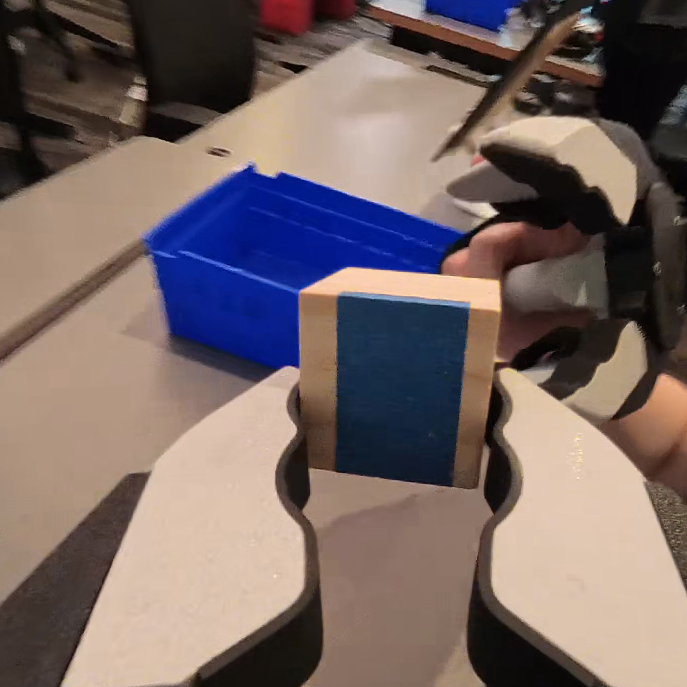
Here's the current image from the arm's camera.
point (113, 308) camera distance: 585 mm
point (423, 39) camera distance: 1940 mm
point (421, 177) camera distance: 1093 mm
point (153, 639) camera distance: 66 mm
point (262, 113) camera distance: 1198 mm
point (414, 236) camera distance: 644 mm
